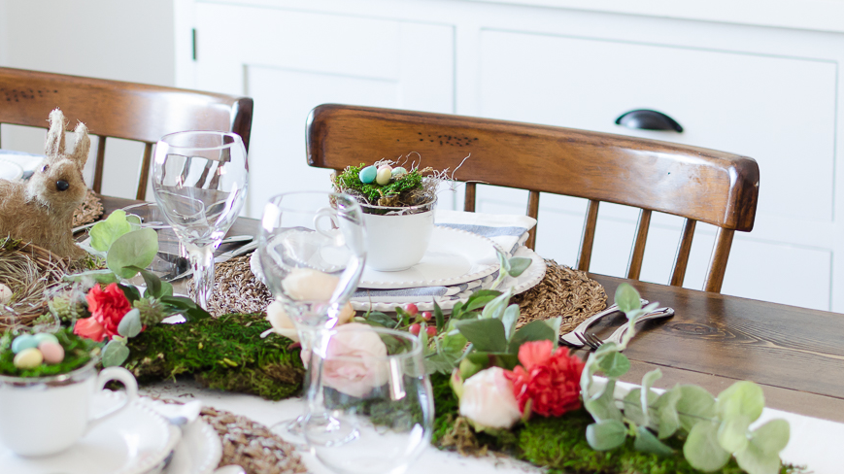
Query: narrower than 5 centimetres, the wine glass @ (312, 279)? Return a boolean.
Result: false
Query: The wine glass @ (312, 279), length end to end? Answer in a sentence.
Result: That's around 20 centimetres.
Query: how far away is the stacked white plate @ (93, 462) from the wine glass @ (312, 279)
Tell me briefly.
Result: About 23 centimetres.
